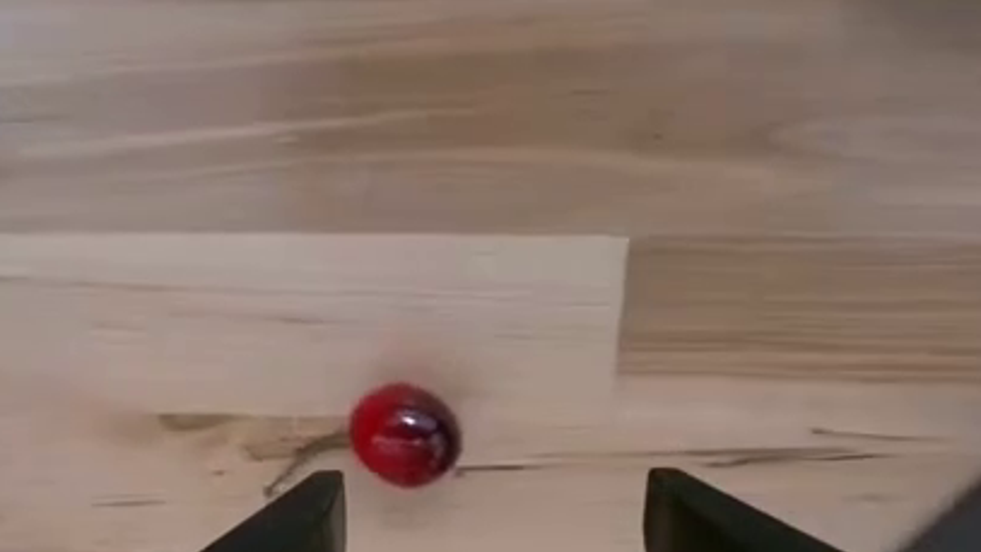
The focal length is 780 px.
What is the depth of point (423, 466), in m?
0.166
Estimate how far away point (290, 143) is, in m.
0.156
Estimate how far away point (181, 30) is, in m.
0.147
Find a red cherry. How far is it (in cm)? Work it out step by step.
Position in the image: (403, 430)
Edge pixels: (366, 395), (443, 472)
Size in the image = √((443 − 366)² + (472 − 395)²) = 109 px
Physical size ≈ 2.3 cm
Depth = focal length × physical size / size in the image = 780 × 2.3 / 109 = 16.5 cm
